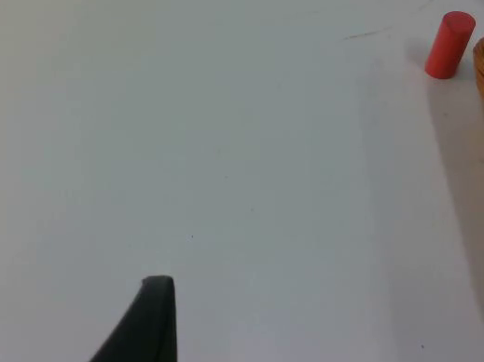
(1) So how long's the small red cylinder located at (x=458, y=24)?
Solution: 65 millimetres
